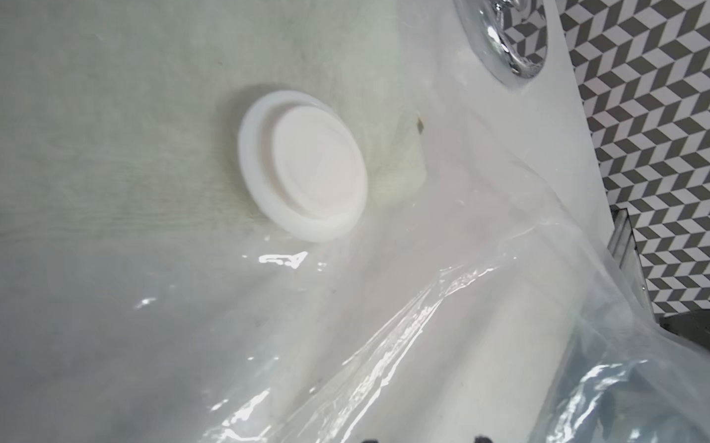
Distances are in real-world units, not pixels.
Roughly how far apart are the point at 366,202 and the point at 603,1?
521 mm

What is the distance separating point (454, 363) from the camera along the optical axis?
0.705ft

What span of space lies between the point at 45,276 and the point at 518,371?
29.2 centimetres

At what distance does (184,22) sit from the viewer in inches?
4.85

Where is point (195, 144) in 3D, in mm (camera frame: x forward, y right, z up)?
(121, -51, 23)

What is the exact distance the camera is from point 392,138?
0.195 m

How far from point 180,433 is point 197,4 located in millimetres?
139

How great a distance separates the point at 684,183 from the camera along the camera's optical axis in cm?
47.3

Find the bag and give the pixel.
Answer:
(419, 349)

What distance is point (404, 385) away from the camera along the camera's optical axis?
0.609ft

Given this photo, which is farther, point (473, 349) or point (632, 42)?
point (632, 42)

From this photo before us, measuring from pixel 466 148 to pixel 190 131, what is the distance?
0.678ft

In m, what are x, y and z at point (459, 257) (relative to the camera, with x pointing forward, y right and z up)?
(0.231, 0.077, -0.025)

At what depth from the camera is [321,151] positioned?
14.1 centimetres

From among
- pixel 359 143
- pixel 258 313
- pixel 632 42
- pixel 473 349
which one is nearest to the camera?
pixel 258 313

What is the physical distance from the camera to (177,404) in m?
0.124

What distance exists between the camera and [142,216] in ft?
0.374

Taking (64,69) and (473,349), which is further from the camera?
(473,349)
